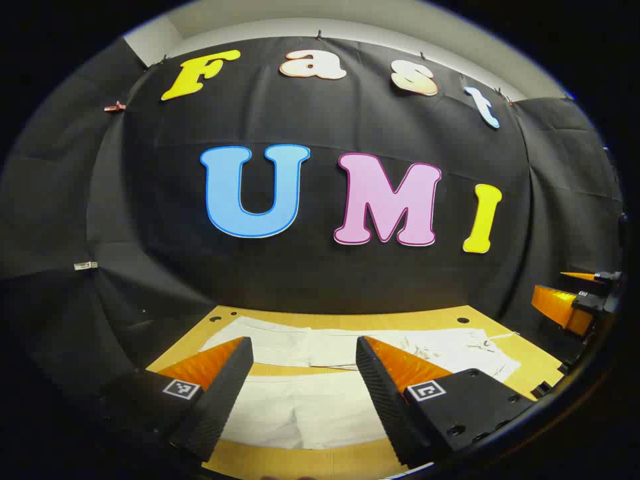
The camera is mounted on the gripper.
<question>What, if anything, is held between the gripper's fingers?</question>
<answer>The gripper is open and isn't holding anything.</answer>
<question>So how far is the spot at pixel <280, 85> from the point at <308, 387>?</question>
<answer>92.0 cm</answer>
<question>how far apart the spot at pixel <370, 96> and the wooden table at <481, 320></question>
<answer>93.1 cm</answer>
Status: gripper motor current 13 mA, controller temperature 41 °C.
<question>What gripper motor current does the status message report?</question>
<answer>13 mA</answer>
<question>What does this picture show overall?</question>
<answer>A fisheye view from a gripper shows white fabric lying on a wooden table, in front of a black cloth backdrop decorated with colorful letters.</answer>
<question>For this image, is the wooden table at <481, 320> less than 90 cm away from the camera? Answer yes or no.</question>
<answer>Yes</answer>
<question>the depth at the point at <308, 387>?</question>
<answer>34.5 cm</answer>
